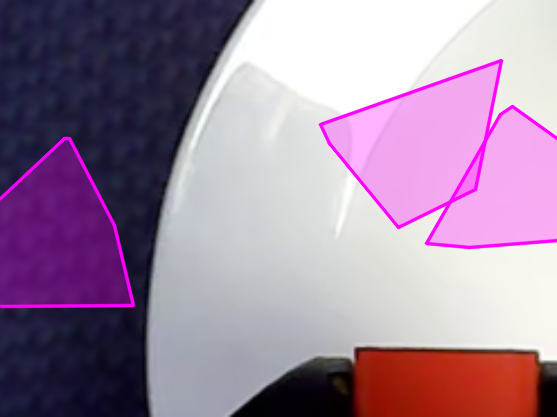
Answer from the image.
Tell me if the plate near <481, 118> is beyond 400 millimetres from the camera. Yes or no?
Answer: no
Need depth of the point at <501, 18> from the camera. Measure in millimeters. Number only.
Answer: 205
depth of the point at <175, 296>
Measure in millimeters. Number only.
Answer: 201
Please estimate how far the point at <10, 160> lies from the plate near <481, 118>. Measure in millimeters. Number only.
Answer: 116
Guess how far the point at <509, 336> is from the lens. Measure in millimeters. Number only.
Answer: 196
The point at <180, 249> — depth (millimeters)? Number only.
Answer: 201
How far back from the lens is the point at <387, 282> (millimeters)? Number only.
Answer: 206
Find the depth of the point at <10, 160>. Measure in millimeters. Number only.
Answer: 211
